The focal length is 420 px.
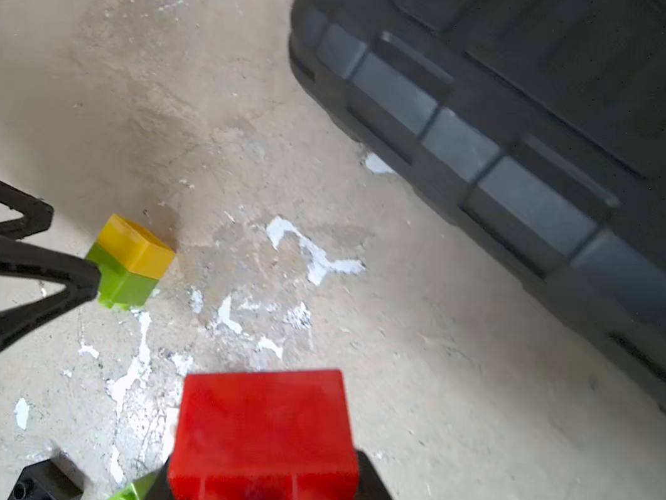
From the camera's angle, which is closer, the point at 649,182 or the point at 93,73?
the point at 649,182

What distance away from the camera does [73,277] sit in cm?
17.6

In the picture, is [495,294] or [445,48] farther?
[495,294]

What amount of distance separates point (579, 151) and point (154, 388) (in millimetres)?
232

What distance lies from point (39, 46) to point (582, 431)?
0.424 meters

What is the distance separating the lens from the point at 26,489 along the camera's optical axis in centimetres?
21.5

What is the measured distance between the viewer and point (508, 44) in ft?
0.555

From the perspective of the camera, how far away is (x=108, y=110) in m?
0.281

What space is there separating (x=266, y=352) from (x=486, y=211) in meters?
0.132

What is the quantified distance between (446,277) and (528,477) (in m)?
0.090

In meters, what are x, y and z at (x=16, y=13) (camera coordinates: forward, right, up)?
(0.312, -0.269, 0.187)

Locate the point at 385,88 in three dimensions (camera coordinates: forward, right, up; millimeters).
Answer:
(178, 20, 62)

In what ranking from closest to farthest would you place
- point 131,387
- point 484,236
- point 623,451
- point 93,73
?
point 484,236 → point 623,451 → point 131,387 → point 93,73

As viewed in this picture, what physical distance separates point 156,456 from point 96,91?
0.239 m

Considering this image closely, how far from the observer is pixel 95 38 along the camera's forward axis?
295 millimetres

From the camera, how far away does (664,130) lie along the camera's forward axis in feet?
0.517

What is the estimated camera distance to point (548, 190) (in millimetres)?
160

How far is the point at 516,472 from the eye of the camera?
0.701ft

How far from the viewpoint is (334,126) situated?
25.6 cm

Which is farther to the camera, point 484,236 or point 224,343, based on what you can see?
point 224,343

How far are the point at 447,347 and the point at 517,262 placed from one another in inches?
2.41

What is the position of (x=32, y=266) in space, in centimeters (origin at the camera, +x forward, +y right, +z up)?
(15.8, -12.5, -0.7)

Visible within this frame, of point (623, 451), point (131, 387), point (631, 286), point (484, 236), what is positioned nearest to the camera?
point (631, 286)
